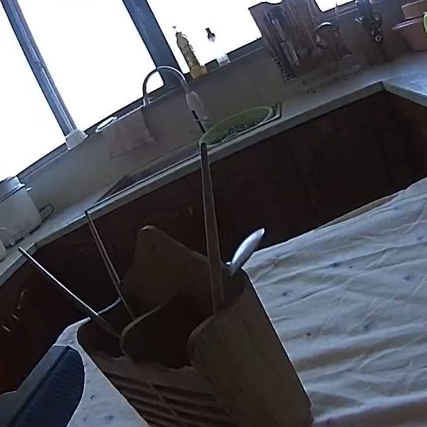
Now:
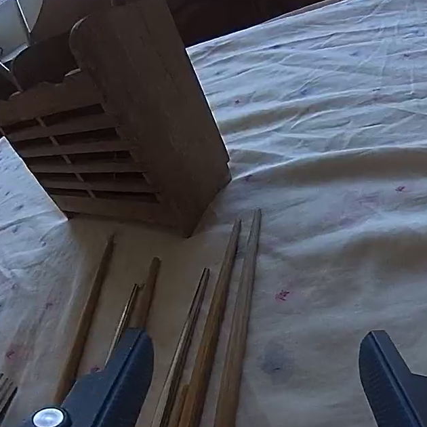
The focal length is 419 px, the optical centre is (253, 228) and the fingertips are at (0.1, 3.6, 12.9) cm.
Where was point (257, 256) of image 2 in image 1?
out of view
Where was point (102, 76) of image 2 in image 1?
[215, 378]
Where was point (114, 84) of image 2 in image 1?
[225, 381]
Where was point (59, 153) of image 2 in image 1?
[165, 406]
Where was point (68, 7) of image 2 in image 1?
[161, 275]
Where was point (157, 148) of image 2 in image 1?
[261, 423]
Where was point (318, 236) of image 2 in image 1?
out of view
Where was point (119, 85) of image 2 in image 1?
[229, 381]
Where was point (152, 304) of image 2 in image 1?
out of view
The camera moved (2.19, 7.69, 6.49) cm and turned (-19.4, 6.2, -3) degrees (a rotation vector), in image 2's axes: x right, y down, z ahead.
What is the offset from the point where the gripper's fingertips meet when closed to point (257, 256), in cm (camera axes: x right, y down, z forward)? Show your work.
Match in image 1: out of view, so can't triangulate
Depth ~ 21.9 cm
Right of the camera = (x - centre x) * depth / focal length = (257 - 253) * 21.9 / 419 = 0.2 cm
Down from the camera = (y - centre y) * depth / focal length = (256 - 228) * 21.9 / 419 = 1.5 cm
From the fingertips = (right, down, depth) - fingertips = (0.2, 1.5, 21.9) - (0.1, 3.6, 12.9) = (0.1, -2.1, 9.0) cm
If I closed now, would that point be between the fingertips? no
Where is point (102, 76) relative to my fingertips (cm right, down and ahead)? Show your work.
Match in image 1: (215, 378)
Lens distortion: too large to triangulate
Depth ~ 18.4 cm
Right of the camera ~ -7.3 cm
Down from the camera ~ -7.3 cm
From the fingertips = (right, down, depth) - fingertips = (-7.3, -7.3, 18.4) - (0.1, 3.6, 12.9) = (-7.4, -10.9, 5.5) cm
If I closed now, would that point be between the fingertips? no
